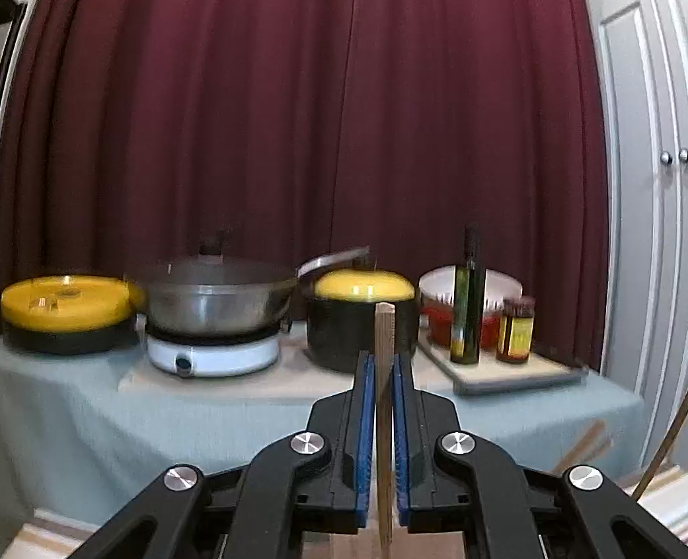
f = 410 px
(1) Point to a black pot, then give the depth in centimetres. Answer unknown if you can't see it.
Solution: column 362, row 326, 69.8 centimeters
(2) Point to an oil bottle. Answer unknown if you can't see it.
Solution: column 465, row 300
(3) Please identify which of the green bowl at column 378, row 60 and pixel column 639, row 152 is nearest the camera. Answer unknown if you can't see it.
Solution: unknown
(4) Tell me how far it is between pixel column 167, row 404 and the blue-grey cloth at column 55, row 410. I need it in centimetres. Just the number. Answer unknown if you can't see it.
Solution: 19.5
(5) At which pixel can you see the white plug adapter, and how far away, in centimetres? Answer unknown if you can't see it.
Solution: unknown
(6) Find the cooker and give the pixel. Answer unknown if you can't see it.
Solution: column 214, row 300
